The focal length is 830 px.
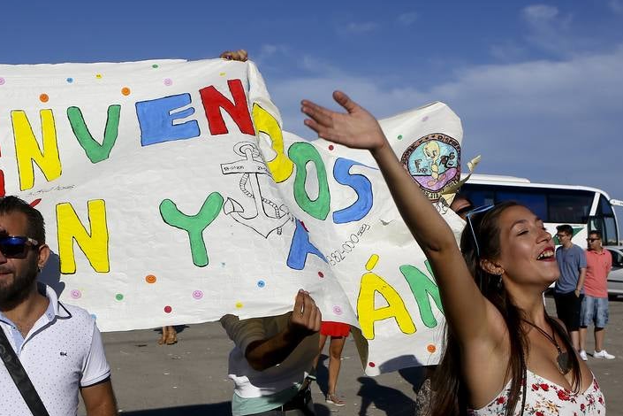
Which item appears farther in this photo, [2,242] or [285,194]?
[285,194]

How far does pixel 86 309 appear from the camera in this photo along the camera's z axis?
3274mm

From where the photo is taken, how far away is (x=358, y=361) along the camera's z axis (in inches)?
469

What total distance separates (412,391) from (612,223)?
1909cm

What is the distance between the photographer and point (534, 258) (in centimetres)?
261

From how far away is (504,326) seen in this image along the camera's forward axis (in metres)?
2.44

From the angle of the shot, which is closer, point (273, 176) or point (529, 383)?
point (529, 383)

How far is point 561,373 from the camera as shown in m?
2.48

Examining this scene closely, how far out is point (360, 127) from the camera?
7.09 ft

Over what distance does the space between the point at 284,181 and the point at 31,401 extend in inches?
67.0

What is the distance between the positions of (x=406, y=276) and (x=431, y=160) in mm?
714

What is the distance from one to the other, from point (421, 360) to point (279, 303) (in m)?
0.85

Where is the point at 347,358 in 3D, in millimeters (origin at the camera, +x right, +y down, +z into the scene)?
(549, 2267, 12402)

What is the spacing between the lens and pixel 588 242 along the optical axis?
14059mm

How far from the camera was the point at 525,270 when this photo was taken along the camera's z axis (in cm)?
261

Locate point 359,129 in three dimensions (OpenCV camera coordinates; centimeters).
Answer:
(12, -20, 216)

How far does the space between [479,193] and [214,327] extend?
409 inches

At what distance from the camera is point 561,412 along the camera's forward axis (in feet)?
7.74

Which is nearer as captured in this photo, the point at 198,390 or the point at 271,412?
the point at 271,412

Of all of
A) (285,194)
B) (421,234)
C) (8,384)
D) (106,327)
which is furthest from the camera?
(285,194)

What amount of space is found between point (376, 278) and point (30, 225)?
5.73 feet

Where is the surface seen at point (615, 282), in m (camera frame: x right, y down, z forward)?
(8.95, 2.21, 24.33)

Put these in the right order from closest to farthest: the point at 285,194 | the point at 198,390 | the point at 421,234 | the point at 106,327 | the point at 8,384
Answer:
1. the point at 421,234
2. the point at 8,384
3. the point at 106,327
4. the point at 285,194
5. the point at 198,390
